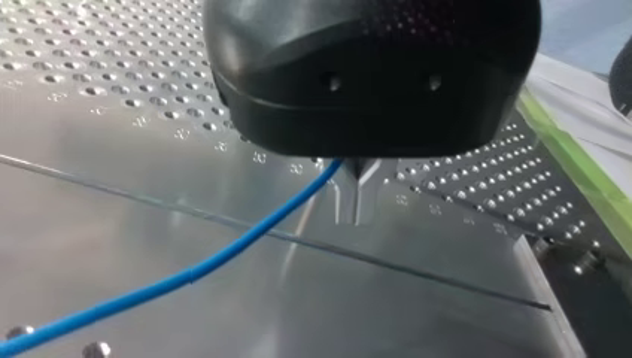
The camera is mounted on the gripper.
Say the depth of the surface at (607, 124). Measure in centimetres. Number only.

58.7

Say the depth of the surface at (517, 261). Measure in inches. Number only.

9.3

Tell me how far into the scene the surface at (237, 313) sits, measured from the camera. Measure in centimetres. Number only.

15.2

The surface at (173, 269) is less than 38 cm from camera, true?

Yes

